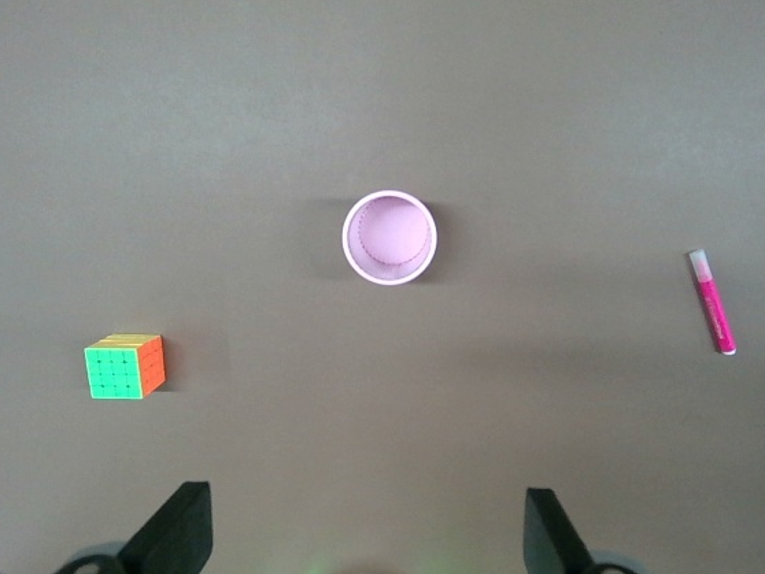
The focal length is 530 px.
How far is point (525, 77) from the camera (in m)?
0.56
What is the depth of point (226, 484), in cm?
67.9
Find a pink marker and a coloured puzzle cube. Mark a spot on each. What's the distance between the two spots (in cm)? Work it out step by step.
Pink marker: at (716, 313), depth ~ 60.7 cm
Coloured puzzle cube: at (125, 362), depth ~ 58.1 cm
Gap in the image plane ~ 66.8 cm
Depth gap = 60.7 - 58.1 = 2.6 cm
Straight-line distance = sqrt(gap in the image plane**2 + depth gap**2) = sqrt(66.8**2 + 2.6**2) = 66.9 cm
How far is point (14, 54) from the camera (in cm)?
56.3
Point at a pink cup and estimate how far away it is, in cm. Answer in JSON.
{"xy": [390, 232], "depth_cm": 59.4}
